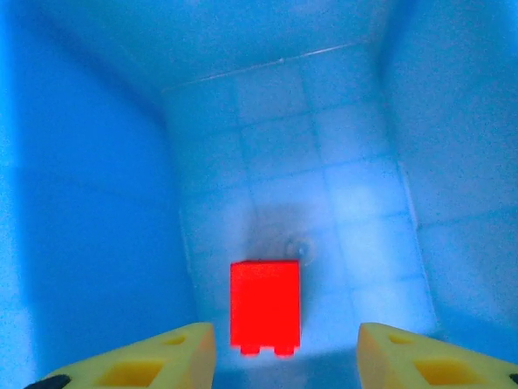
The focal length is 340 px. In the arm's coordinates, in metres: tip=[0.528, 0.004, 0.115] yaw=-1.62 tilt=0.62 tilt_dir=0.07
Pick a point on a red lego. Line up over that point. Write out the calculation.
Red lego: at (264, 287)
Spot straight below the gripper: (296, 311)
Error right in the picture ≈ -0.014 m
Error up in the picture ≈ 0.010 m
Picture right, in the arm's axes = (cos(yaw), sin(yaw)) = (cos(-1.62), sin(-1.62)) = (-0.049, -0.999)
Picture up, in the arm's axes = (-sin(yaw), cos(yaw)) = (0.999, -0.049)
Move = error right * picture right + error up * picture up = -0.014 * (-0.049, -0.999) + 0.010 * (0.999, -0.049) = (0.011, 0.013) m
Goal = tip + move = (0.528, 0.004) + (0.011, 0.013) = (0.539, 0.017) m
Distance to move = sqrt(0.011^2 + 0.013^2) = 0.017 m
Already lined up (within 0.02 m)? 0.017 < 0.02, so yes
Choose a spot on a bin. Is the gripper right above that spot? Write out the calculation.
Bin: at (367, 141)
Spot straight below the gripper: (296, 311)
Error right in the picture ≈ 0.040 m
Error up in the picture ≈ 0.088 m
Picture right, in the arm's axes = (cos(yaw), sin(yaw)) = (cos(-1.62), sin(-1.62)) = (-0.049, -0.999)
Picture up, in the arm's axes = (-sin(yaw), cos(yaw)) = (0.999, -0.049)
Move = error right * picture right + error up * picture up = 0.040 * (-0.049, -0.999) + 0.088 * (0.999, -0.049) = (0.086, -0.044) m
Goal = tip + move = (0.528, 0.004) + (0.086, -0.044) = (0.614, -0.040) m
Distance to move = sqrt(0.086^2 + (-0.044)^2) = 0.097 m
Lined up (within 0.02 m)? 0.097 >= 0.02, so no
